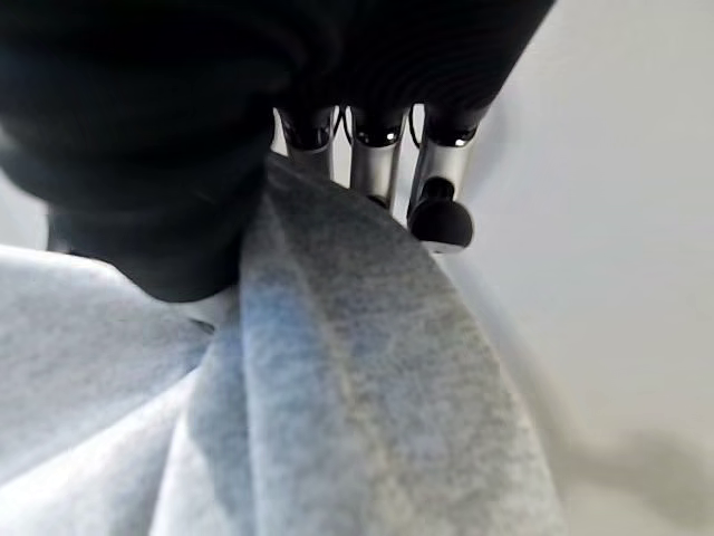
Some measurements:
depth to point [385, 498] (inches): 2
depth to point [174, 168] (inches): 2
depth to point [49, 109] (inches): 2
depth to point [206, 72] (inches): 2
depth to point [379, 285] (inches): 3
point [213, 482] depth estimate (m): 0.07
